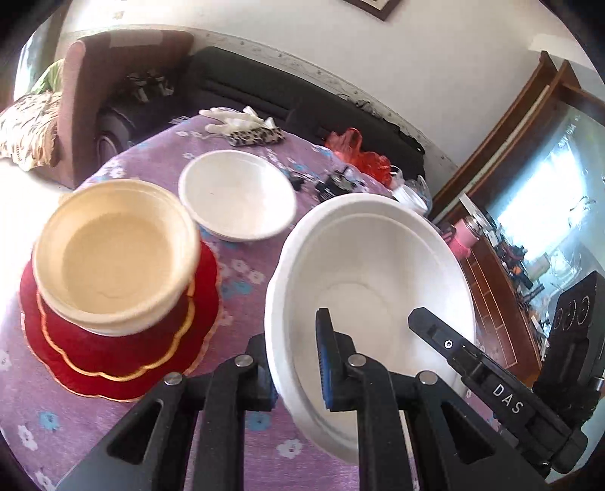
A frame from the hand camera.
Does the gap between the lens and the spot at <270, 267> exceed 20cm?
Yes
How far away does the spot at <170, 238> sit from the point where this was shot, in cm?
Its depth is about 18.5cm.
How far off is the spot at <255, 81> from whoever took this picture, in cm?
About 112.5cm.
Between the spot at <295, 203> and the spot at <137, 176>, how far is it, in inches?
9.4in
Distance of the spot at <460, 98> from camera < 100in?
Yes
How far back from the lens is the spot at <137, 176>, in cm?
Estimated at 26.1cm.
